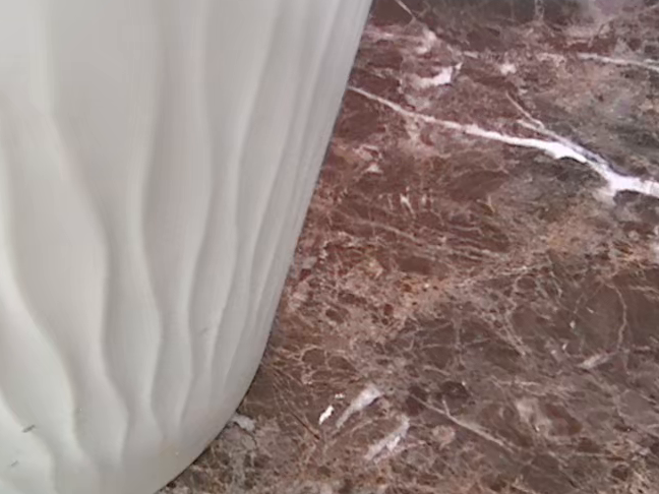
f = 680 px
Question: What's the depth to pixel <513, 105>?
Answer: approximately 37.7 centimetres

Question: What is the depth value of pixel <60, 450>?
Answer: approximately 15.0 centimetres

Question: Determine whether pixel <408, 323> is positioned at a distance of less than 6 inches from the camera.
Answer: no

